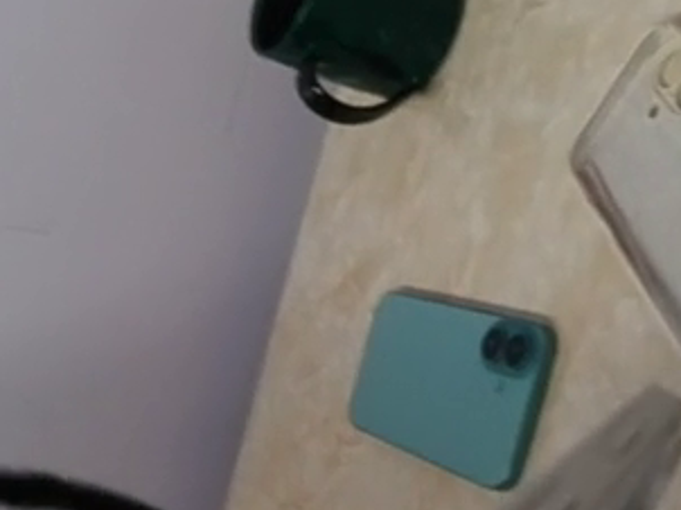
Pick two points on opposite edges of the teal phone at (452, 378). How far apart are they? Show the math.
Real span ~ 7.3 cm
Edges: (430, 462), (473, 303)
Span in the image = sqrt((473 - 430)**2 + (462 - 303)**2) = 165 px
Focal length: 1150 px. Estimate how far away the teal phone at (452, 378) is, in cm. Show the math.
Distance = focal length * real span / span in the image = 1150 * 7.3 / 165 = 50.9 cm
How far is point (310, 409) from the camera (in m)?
0.634
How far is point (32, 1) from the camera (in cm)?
65.3
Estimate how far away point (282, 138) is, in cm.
74.7
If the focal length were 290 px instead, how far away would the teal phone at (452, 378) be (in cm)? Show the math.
Distance = focal length * real span / span in the image = 290 * 7.3 / 165 = 12.8 cm
